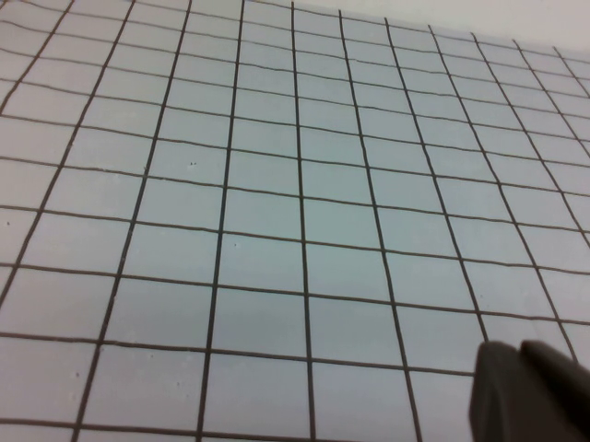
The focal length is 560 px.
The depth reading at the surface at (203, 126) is 50.3 cm.
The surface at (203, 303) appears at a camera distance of 36.3 cm.
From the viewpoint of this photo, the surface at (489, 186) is 53.0 cm away.
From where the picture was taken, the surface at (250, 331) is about 35.5 cm away.
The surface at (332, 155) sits 51.4 cm from the camera.
